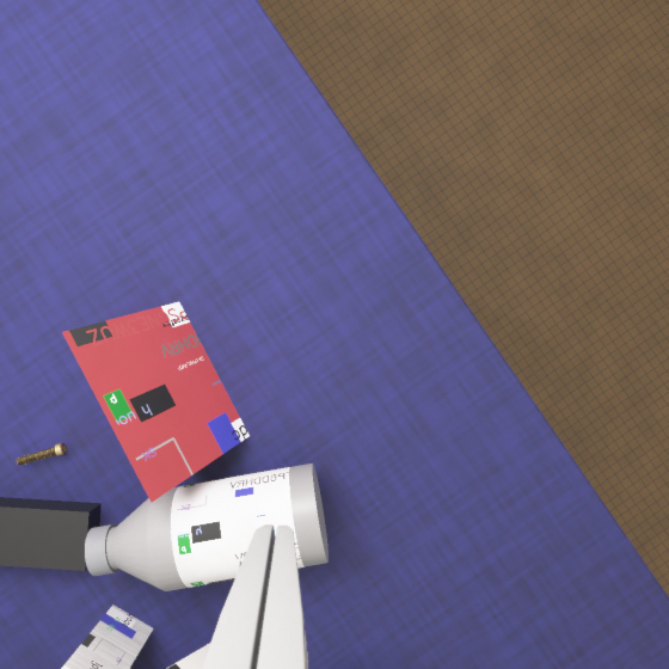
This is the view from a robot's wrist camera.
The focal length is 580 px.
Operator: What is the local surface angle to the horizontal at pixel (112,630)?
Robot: approx. 90 degrees
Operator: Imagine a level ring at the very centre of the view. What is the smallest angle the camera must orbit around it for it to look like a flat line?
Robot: approx. 89 degrees
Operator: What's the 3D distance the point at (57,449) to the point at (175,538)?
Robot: approx. 11.7 cm
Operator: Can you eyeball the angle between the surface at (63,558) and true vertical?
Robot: approx. 90 degrees
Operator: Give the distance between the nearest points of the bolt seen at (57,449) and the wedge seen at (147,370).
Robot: approx. 6.8 cm
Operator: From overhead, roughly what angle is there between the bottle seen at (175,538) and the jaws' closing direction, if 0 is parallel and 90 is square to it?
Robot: approx. 9 degrees
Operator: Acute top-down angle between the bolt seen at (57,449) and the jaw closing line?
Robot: approx. 15 degrees
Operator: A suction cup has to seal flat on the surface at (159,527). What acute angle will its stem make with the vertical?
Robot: approx. 30 degrees
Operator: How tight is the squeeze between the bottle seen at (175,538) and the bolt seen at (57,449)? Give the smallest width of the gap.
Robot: approx. 5.6 cm
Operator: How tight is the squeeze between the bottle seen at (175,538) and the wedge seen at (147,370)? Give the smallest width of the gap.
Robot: approx. 0.6 cm
